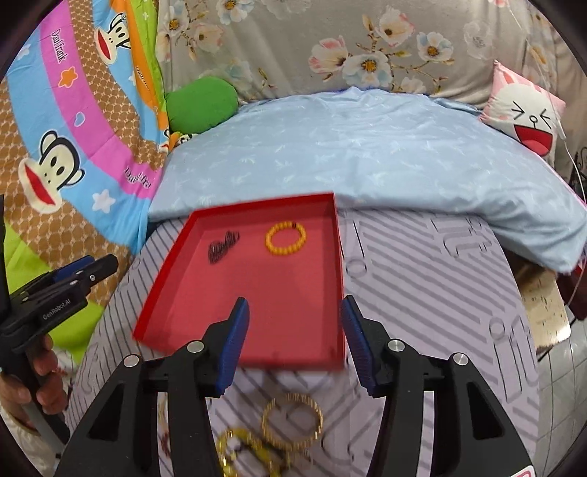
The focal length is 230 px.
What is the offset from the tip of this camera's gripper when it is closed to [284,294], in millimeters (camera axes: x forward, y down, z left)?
(147, 22, 13)

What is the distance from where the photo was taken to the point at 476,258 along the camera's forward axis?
0.818 ft

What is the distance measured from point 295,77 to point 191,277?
958mm

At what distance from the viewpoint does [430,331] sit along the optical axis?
202mm

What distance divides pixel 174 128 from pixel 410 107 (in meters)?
0.942

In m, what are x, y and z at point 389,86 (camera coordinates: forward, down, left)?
(0.773, -0.724, -0.428)

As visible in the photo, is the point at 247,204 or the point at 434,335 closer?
the point at 434,335

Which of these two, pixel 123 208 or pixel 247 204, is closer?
pixel 247 204

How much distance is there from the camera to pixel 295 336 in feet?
0.771

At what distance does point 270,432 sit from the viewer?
0.541 ft

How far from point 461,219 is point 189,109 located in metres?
1.009

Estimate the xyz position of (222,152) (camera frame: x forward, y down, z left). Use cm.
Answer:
(57.0, -26.2, 20.0)

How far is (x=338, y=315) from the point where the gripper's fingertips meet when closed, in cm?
12.8

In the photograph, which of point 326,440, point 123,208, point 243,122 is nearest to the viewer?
point 326,440

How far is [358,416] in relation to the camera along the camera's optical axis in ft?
0.534

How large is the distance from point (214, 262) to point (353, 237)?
0.212m

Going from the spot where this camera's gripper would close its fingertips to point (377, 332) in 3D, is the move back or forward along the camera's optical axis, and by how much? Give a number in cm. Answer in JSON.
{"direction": "back", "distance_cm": 4.3}

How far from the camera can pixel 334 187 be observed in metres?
0.359

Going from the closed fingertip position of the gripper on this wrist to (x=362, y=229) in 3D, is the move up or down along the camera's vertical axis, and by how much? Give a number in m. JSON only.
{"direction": "up", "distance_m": 0.062}

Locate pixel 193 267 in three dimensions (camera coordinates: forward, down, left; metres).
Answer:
(0.337, 0.032, 0.161)

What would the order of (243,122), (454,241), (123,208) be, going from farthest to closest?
(243,122)
(123,208)
(454,241)

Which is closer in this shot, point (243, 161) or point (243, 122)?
point (243, 161)

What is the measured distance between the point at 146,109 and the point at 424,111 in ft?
3.319

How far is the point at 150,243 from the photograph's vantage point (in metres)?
0.409

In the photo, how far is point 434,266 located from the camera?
257 mm

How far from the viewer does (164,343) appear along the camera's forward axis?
0.248m

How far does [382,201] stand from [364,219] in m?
0.040
